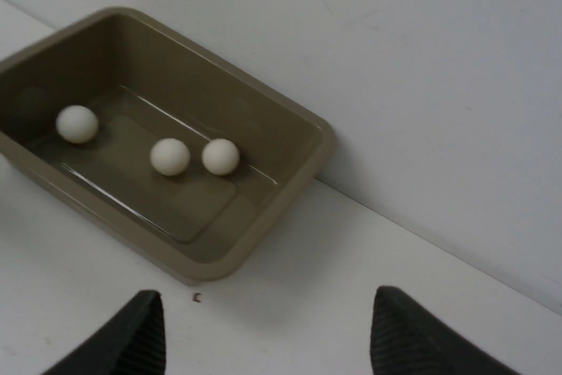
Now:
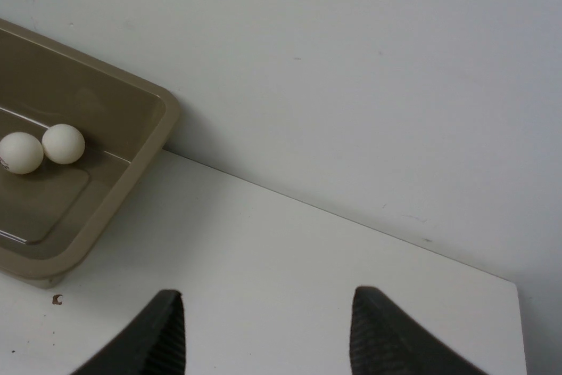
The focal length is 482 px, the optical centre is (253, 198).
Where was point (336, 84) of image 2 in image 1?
[504, 137]
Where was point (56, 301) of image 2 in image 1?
[195, 298]
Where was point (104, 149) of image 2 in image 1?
[251, 165]
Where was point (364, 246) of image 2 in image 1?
[502, 308]
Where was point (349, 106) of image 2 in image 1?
[515, 161]
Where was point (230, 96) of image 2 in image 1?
[386, 134]
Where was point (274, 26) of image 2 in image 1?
[450, 73]
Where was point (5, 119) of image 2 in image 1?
[175, 127]
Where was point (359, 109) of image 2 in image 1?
[525, 167]
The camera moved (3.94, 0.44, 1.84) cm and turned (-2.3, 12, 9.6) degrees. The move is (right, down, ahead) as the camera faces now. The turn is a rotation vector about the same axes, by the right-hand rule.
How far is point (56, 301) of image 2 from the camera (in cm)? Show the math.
Same point in image 1: (195, 298)
Lens distortion: small
Corrected for the turn = (195, 298) rotated by (2.3, -12, -9.6) degrees = (107, 299)
Shift in x = 107 - 56 = 51 px
Pixels from centre = 107 - 253 = -146 px
Depth = (focal length * move right - pixels from centre * move ahead) / shift = (482 * 3.94 - (-146) * 1.84) / 51 = (1899.08 - (-268.64)) / 51 = 2167.72 / 51 = 42.5 cm
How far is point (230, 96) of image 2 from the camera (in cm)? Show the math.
Same point in image 1: (386, 134)
Lens distortion: small
Corrected for the turn = (386, 134) rotated by (2.3, -12, -9.6) degrees = (269, 104)
Shift in x = 269 - 230 = 39 px
Pixels from centre = 269 - 253 = 16 px
Depth = (focal length * move right - pixels from centre * move ahead) / shift = (482 * 3.94 - 16 * 1.84) / 39 = (1899.08 - 29.44) / 39 = 1869.64 / 39 = 47.9 cm
